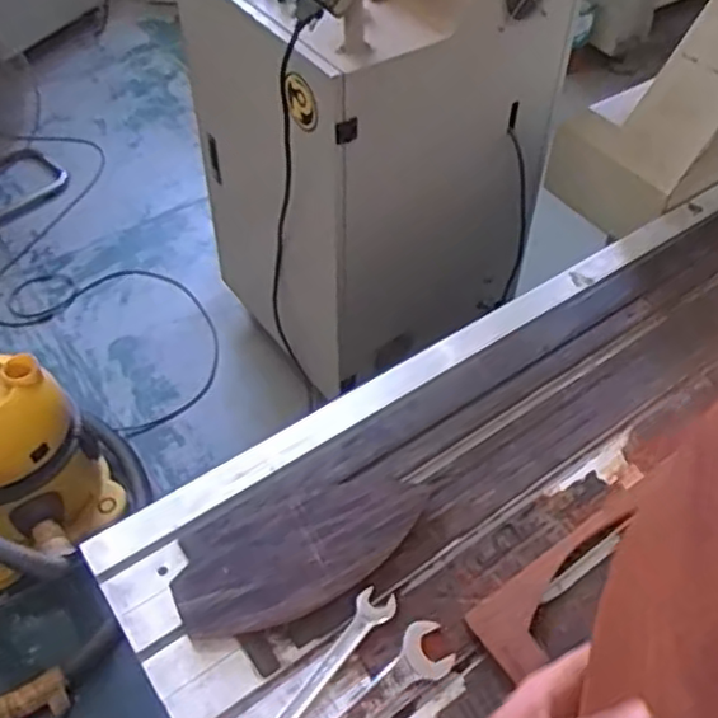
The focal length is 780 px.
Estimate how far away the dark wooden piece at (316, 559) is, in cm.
84.6
